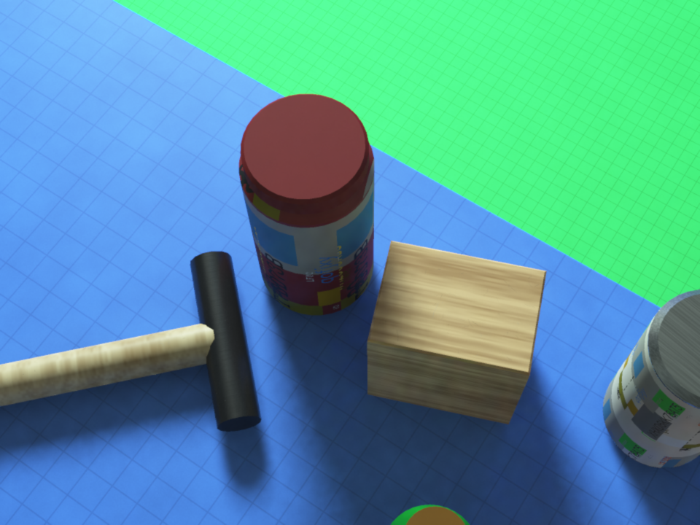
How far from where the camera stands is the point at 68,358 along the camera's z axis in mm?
632

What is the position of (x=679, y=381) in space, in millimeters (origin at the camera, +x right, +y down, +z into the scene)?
(163, 59, 518)

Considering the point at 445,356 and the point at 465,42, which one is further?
the point at 465,42

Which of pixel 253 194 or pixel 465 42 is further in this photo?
pixel 465 42

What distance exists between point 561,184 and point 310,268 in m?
1.098

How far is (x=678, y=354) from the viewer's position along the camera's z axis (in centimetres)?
52.4

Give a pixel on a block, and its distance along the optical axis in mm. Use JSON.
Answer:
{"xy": [453, 332], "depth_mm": 560}

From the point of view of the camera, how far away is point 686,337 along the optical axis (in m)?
0.528

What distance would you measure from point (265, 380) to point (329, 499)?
84 millimetres

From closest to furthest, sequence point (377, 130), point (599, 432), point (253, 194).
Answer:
point (253, 194), point (599, 432), point (377, 130)

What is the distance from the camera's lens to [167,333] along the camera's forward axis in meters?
0.639

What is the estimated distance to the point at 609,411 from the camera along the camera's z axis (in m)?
0.617

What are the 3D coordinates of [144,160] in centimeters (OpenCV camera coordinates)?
(-14.1, -7.0, 71.8)

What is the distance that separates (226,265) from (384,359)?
13.6 cm

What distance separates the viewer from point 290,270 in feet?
1.983

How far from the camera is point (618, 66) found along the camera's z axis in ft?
5.642

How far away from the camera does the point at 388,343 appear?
558 mm

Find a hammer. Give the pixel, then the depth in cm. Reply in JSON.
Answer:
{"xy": [160, 354], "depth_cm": 63.3}

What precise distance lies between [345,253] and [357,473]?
0.135 metres
